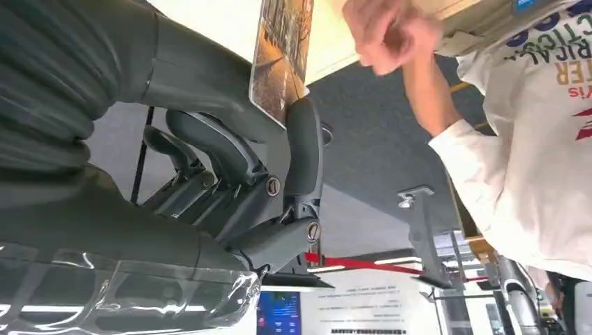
measured distance the surface at <497, 159> to the surface at <469, 192> (centimetres) = 8
real distance the surface at <493, 112> to the surface at <477, 145> (centimetres) = 16
the surface at <233, 30> to the surface at <523, 133> dist (centimetres) = 54
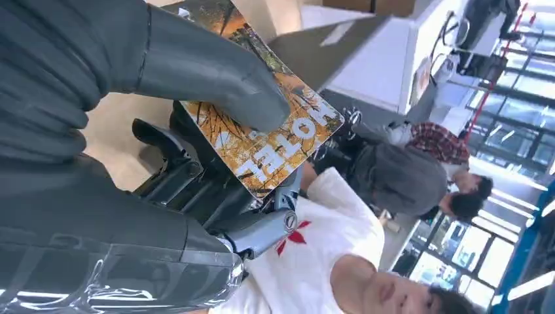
measured distance the surface at <408, 26> to the surface at <354, 105> (centimetres) = 254
real distance the surface at <390, 136> to the surface at <260, 15> (centimetres) = 225
the surface at <278, 21> to the surface at <392, 99> dist (centimetres) = 29
